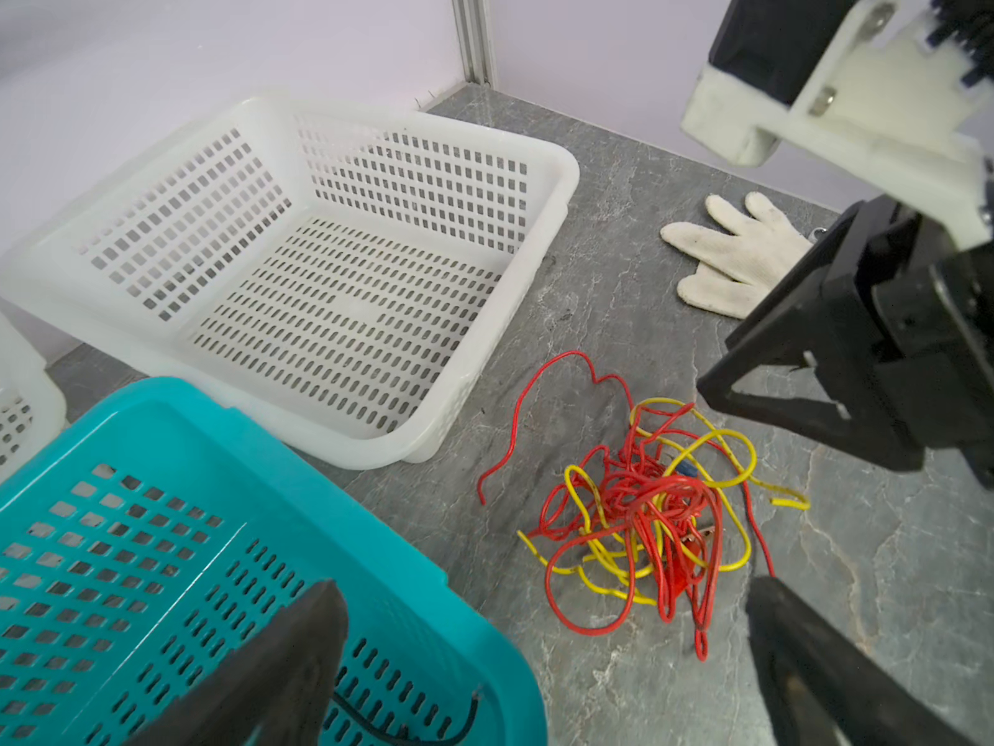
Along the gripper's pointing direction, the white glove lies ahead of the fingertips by 0.311 meters.
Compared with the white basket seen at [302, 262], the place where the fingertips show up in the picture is lower.
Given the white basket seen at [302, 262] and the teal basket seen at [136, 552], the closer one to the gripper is the teal basket.
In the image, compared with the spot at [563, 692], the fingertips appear higher.
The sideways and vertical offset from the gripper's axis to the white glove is 0.198 meters to the right and 0.004 meters up.
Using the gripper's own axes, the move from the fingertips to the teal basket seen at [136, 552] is 0.221 meters to the left, 0.104 meters down and 0.107 meters forward.
